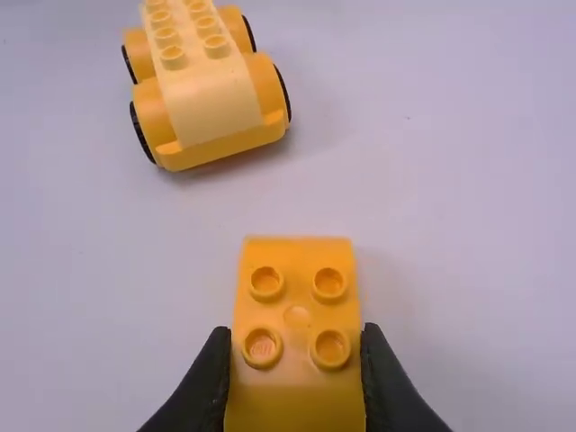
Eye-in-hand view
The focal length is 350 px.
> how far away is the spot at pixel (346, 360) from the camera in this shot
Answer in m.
Looks like 0.081 m.
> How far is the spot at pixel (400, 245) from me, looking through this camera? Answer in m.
Its depth is about 0.121 m.
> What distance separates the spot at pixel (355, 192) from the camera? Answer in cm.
13.6 cm or so.
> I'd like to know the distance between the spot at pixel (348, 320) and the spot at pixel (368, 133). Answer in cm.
About 9.5 cm.
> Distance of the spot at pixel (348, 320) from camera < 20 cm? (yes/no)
Yes
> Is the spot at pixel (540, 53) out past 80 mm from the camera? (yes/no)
Yes
